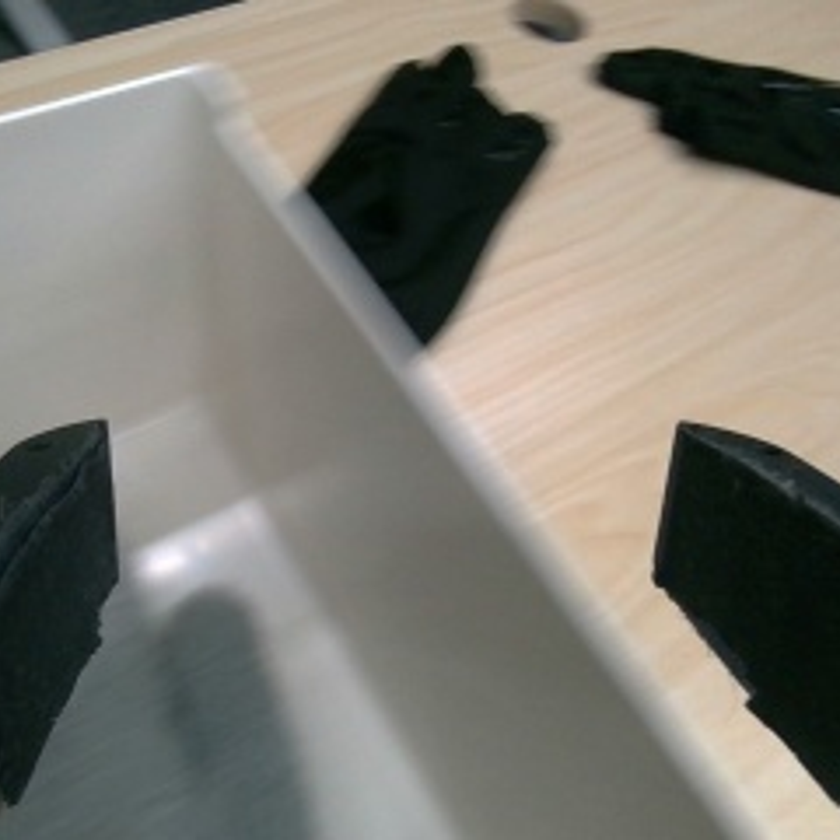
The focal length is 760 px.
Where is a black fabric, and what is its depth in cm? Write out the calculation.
Position in the image: (428, 166)
Edges: (351, 126), (491, 231)
Apparent size = √((491 - 351)² + (231 - 126)²) = 175 px
Physical size ≈ 8.9 cm
Distance from the camera = focal length · physical size / apparent size = 760 · 8.9 / 175 = 38.7 cm
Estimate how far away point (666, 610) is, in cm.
28.9
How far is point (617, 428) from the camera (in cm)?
32.6
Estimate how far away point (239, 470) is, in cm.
28.6
